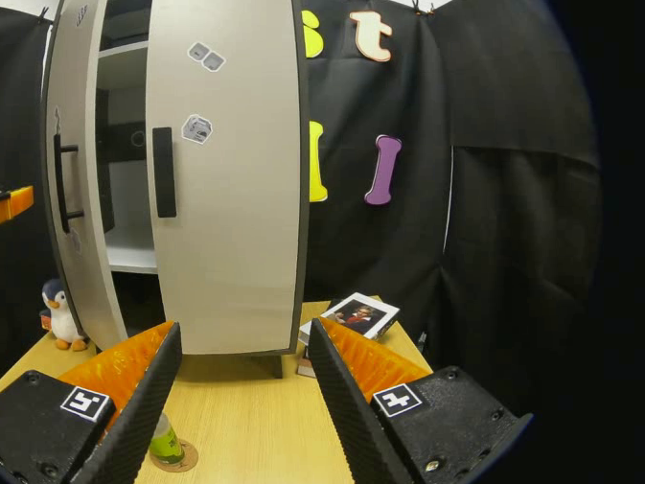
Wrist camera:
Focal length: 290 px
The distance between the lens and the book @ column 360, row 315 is 73.0 cm.
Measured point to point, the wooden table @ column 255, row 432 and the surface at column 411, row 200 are 105.1 cm apart.
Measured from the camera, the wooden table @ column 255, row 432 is 42.2 cm away.
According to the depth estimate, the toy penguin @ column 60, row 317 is 46.8 cm from the camera.
